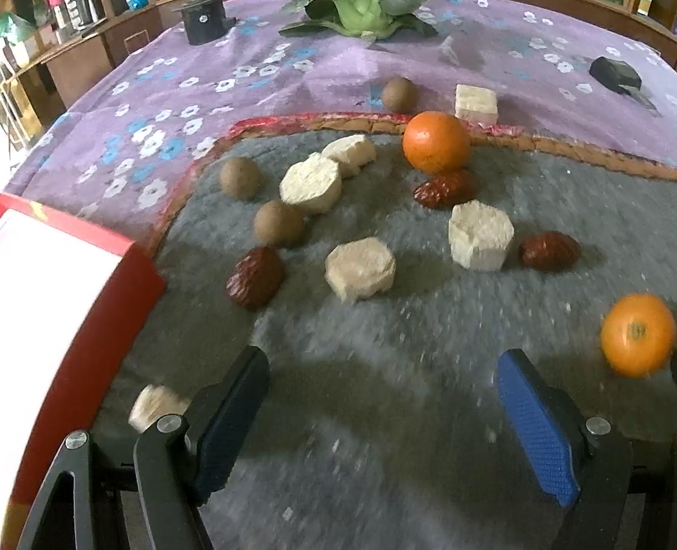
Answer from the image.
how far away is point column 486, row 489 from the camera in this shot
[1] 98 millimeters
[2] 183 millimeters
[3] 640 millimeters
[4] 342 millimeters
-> 1
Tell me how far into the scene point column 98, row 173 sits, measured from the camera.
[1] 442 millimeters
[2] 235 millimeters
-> 2
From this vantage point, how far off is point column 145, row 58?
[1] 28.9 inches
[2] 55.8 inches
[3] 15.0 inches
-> 3
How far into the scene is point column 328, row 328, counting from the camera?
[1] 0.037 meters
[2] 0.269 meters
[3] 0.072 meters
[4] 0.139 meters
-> 4
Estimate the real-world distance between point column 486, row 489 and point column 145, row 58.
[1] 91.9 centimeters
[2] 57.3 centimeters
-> 2
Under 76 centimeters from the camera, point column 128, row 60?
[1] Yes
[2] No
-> 1
